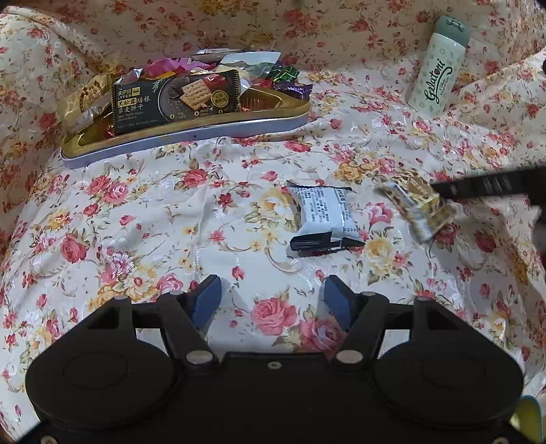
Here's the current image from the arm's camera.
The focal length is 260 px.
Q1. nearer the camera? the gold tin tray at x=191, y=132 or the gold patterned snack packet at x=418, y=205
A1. gold patterned snack packet

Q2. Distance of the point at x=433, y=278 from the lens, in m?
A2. 0.168

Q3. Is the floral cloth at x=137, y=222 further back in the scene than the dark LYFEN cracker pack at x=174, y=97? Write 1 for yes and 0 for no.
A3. 0

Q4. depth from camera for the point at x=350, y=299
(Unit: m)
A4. 0.106

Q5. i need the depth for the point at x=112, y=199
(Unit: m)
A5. 0.204

